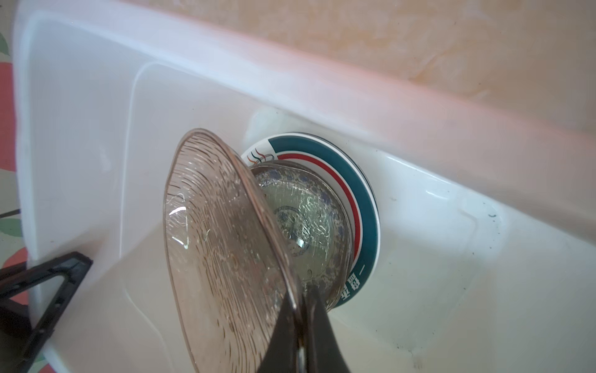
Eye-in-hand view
Is the teal-rimmed plate located at (364,200) less than 0.1m from the camera? Write 1 for yes and 0 for no. -> 0
Let me know the depth of the surface at (273,26). (in meters) Roughly is fine. Just the number. -> 0.23
Looking at this photo, what's the depth of the surface at (288,329), in meters? Roughly is fine. Just the number. -> 0.07
What's the depth to the surface at (384,36), in meters? Roughly is fine. Just the number. -> 0.19
What's the distance to the surface at (513,278) from the camera position, in meters? Roughly is fine. Just the number. -> 0.18
